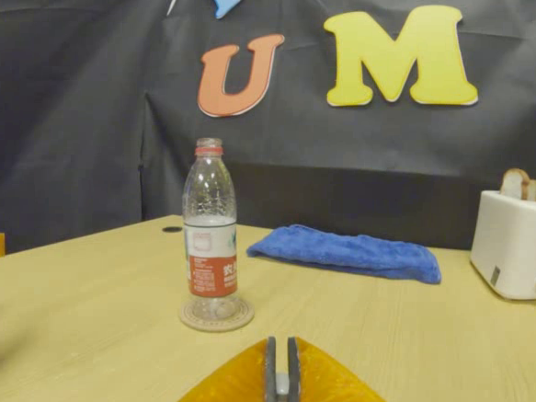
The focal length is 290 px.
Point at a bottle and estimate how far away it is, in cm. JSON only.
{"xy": [208, 195], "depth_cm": 28.8}
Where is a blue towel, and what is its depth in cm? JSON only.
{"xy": [368, 255], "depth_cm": 52.1}
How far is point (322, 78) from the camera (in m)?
0.678
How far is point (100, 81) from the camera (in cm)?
79.5
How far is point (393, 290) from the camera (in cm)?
41.9
